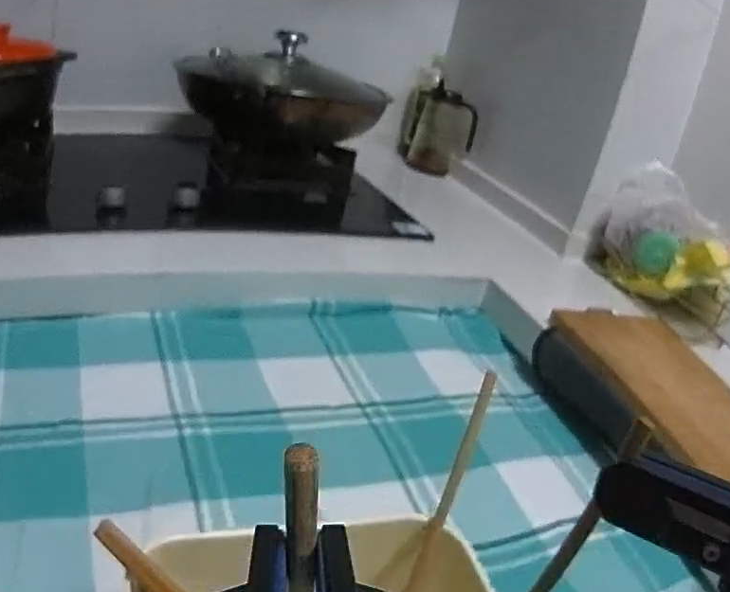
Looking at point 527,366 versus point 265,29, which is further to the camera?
point 265,29

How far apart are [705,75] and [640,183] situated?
24.8 cm

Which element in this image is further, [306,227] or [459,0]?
[459,0]

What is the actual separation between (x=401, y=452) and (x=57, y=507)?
28.2 centimetres

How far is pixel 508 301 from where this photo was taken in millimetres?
703

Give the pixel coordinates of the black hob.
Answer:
(129, 204)

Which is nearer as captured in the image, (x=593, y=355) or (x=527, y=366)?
(x=593, y=355)

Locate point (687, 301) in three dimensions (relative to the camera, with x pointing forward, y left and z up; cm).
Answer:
(79.7, -49.2, 1.0)

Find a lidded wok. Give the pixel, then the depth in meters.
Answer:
[285,94], 0.689 meters

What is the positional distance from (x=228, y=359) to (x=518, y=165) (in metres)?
0.68

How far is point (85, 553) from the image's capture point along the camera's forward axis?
31.6 centimetres

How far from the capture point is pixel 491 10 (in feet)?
3.41

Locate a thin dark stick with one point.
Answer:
(301, 514)

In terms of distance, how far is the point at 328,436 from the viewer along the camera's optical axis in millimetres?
480

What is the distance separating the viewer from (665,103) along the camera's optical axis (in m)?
0.83

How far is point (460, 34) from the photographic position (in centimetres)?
113.1

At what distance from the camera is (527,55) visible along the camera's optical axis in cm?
96.3

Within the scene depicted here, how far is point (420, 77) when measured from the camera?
117.5 cm

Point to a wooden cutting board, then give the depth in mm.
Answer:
[678,384], 578 mm

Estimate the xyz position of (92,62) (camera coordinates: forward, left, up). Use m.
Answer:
(0.904, 0.462, 0.436)

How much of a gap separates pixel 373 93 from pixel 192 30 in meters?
0.39
